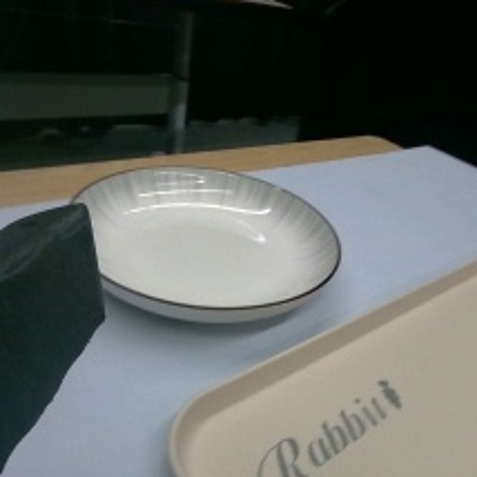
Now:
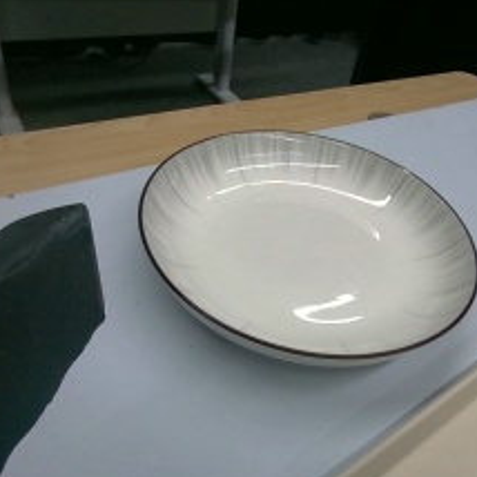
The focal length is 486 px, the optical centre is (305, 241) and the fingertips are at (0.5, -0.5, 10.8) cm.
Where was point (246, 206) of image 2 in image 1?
[157, 220]
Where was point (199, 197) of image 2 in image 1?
[118, 213]
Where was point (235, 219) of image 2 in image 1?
[149, 232]
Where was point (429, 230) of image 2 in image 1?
[310, 238]
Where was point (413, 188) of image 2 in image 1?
[298, 207]
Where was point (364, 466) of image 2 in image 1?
[231, 383]
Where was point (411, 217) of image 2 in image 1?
[298, 230]
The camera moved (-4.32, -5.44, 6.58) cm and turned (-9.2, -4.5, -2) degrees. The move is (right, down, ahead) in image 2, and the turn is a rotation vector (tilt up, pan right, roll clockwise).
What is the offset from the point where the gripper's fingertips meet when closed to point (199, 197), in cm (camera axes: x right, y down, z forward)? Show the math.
Match in image 1: (118, 213)
Lens distortion: small
With the camera's turn undone = (118, 213) rotated by (9.2, 4.5, 2) degrees = (159, 129)
Shift in y = 129 - 197 = -68 px
Pixels from centre = 129 - 241 = -112 px
Depth = (focal length * move down - pixels from centre * move ahead) / shift = (486 * (-5.44) - (-112) * 6.58) / (-68) = (-2643.84 - (-736.96)) / (-68) = -1906.88 / (-68) = 28.0 cm
Right of the camera = (x - centre x) * depth / focal length = (199 - 305) * 28.0 / 486 = -6.1 cm
Down from the camera = (y - centre y) * depth / focal length = (197 - 241) * 28.0 / 486 = -2.5 cm
Offset = (right, down, depth) - fingertips = (-6.1, -2.5, 28.0) - (0.5, -0.5, 10.8) = (-6.6, -2.0, 17.2) cm
Between the fingers? no
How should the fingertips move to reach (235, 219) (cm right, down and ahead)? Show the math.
Match in image 1: (149, 232)
Lens distortion: small
With the camera's turn undone = (149, 232) rotated by (9.2, 4.5, 2) degrees = (190, 149)
Shift in y = 149 - 219 = -70 px
Pixels from centre = 149 - 241 = -92 px
Depth = (focal length * move down - pixels from centre * move ahead) / shift = (486 * (-5.44) - (-92) * 6.58) / (-70) = (-2643.84 - (-605.36)) / (-70) = -2038.48 / (-70) = 29.1 cm
Right of the camera = (x - centre x) * depth / focal length = (235 - 305) * 29.1 / 486 = -4.2 cm
Down from the camera = (y - centre y) * depth / focal length = (219 - 241) * 29.1 / 486 = -1.3 cm
Offset = (right, down, depth) - fingertips = (-4.2, -1.3, 29.1) - (0.5, -0.5, 10.8) = (-4.7, -0.8, 18.3) cm
Between the fingers? no
